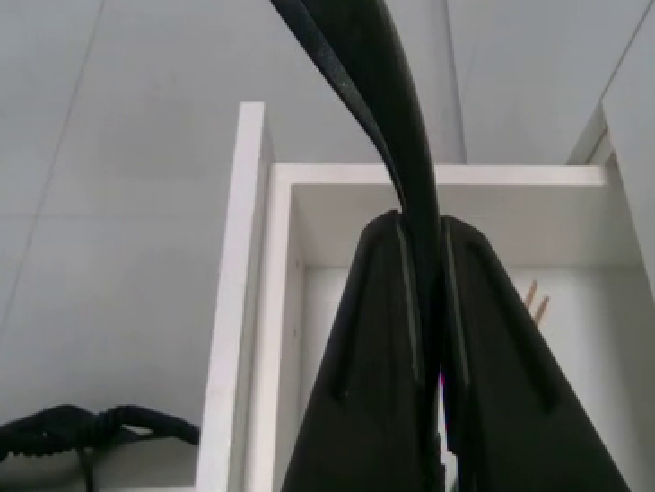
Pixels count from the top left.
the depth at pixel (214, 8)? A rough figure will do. approximately 128 cm
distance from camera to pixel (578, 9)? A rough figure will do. approximately 39 cm
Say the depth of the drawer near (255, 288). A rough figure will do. approximately 40 cm
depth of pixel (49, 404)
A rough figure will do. approximately 90 cm
